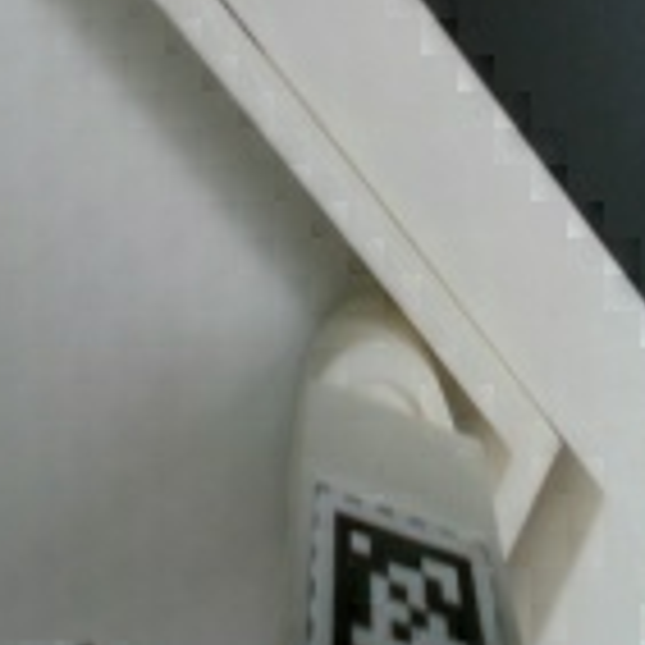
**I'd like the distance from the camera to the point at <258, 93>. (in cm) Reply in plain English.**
Measured from the camera, the point at <258, 93> is 12.8 centimeters away.

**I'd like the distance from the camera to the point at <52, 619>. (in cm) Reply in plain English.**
Measured from the camera, the point at <52, 619> is 16.8 centimeters away.

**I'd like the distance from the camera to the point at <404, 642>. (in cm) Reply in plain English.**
Measured from the camera, the point at <404, 642> is 8.8 centimeters away.

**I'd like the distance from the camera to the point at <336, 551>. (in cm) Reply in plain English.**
Measured from the camera, the point at <336, 551> is 9.7 centimeters away.

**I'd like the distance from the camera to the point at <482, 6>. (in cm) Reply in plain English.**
Measured from the camera, the point at <482, 6> is 15.4 centimeters away.

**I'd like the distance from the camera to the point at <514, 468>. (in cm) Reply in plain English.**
Measured from the camera, the point at <514, 468> is 13.5 centimeters away.

